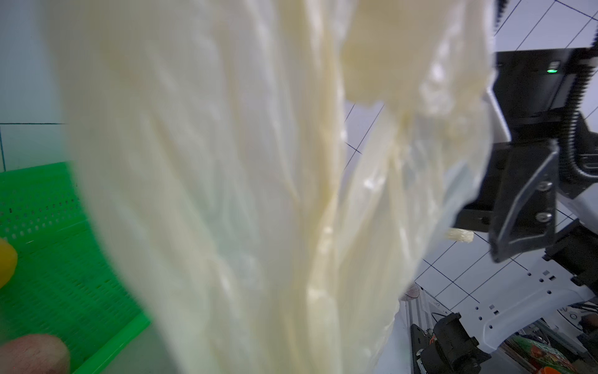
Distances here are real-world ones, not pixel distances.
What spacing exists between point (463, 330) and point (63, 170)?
2.406 feet

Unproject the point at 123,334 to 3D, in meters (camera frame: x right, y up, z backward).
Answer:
(-0.181, -0.133, -0.203)

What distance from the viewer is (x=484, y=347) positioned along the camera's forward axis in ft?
1.269

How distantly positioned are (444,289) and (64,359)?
0.885 metres

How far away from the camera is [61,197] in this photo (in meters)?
0.318

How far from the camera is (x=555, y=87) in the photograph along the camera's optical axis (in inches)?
5.04

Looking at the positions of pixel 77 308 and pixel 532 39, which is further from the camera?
pixel 532 39

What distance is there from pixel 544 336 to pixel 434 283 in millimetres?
377

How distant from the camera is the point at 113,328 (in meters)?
0.276

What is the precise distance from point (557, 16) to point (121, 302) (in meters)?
1.010

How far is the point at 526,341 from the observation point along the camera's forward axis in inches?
26.78

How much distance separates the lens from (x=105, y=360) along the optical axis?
0.596 ft

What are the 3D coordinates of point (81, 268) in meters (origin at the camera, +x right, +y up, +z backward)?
(-0.331, -0.109, -0.304)

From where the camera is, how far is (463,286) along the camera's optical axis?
0.696 m

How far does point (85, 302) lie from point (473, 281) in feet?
3.059

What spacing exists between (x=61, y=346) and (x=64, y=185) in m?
0.224

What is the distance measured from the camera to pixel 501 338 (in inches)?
15.03

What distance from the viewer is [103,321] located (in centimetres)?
27.6

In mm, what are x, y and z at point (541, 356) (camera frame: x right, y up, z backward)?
(720, -492, -649)
